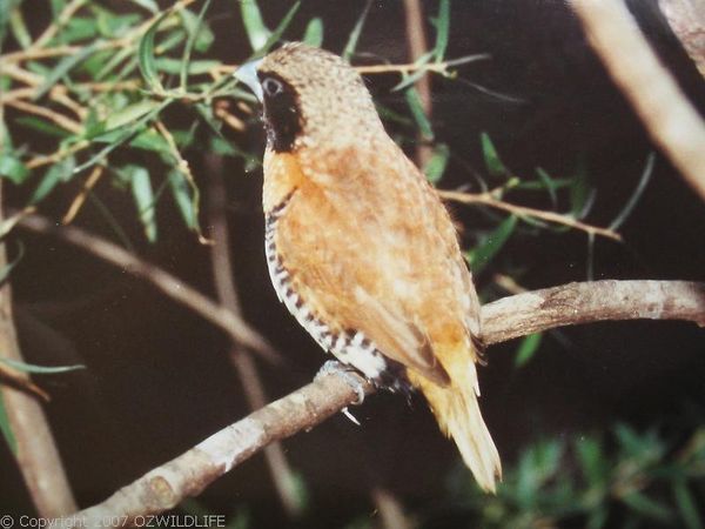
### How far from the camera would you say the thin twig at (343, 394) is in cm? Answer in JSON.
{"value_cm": 25}

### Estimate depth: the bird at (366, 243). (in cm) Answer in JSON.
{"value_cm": 25}

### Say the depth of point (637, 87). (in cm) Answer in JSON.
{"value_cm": 26}

